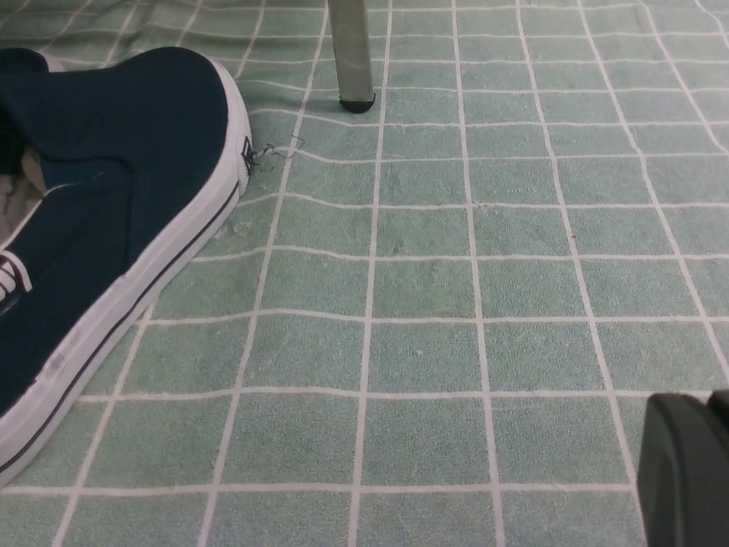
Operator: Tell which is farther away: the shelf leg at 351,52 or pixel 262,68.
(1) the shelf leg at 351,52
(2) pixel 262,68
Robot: 2
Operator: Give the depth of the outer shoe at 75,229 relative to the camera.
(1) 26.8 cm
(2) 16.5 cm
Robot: 1
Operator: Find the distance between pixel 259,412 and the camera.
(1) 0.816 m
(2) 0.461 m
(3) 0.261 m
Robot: 3
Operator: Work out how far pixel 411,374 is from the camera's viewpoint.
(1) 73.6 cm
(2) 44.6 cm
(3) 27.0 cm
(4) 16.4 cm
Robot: 3
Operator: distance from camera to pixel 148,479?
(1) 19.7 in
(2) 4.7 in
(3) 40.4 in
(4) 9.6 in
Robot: 4
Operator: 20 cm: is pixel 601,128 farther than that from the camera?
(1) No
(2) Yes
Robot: 2
